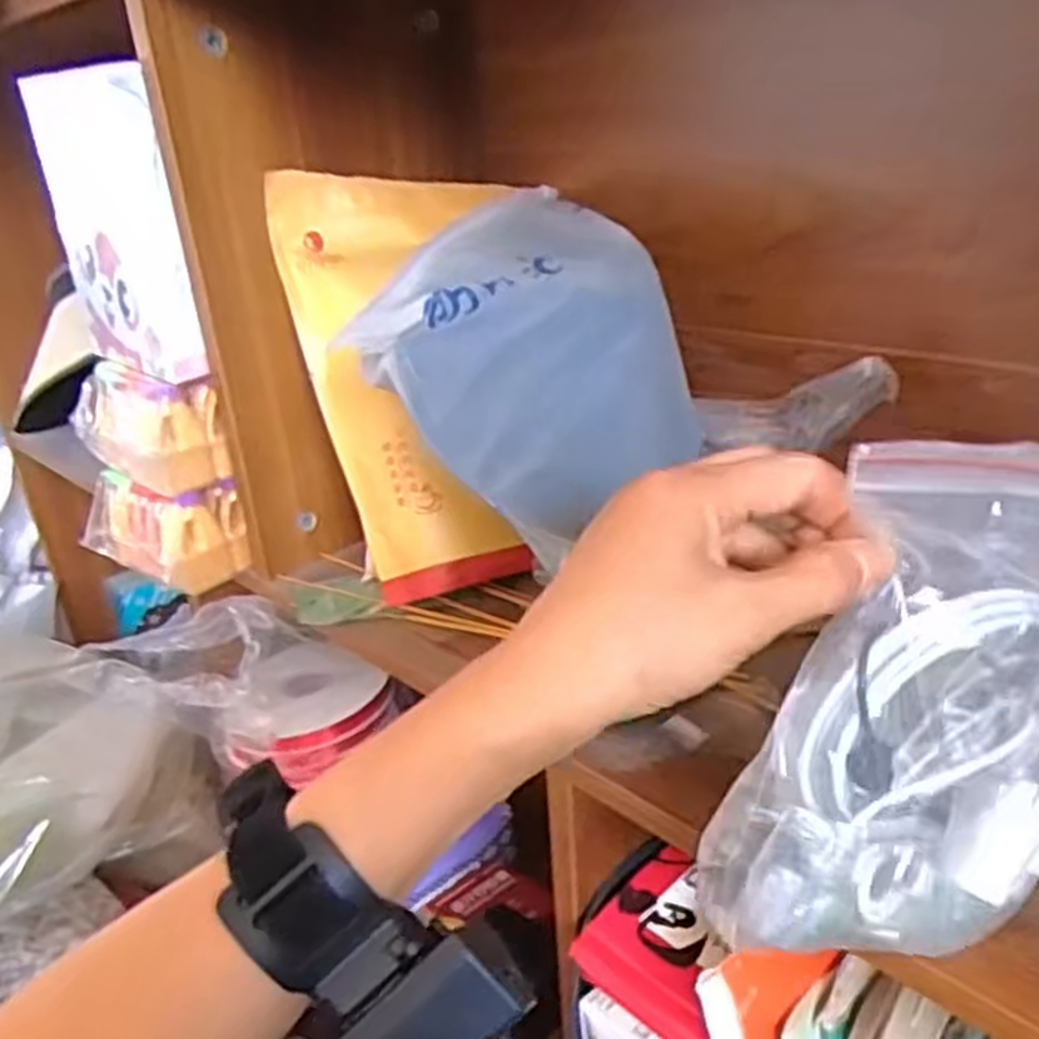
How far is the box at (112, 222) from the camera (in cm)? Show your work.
Endpoints: (80, 66), (160, 381)
True span ~ 21.0 cm
Span in pixels = sqrt((160 - 80)**2 + (381 - 66)**2) = 325 px
Focal length ~ 940 px
Depth = focal length * true span / span in pixels = 940 * 21.0 / 325 = 60.7 cm
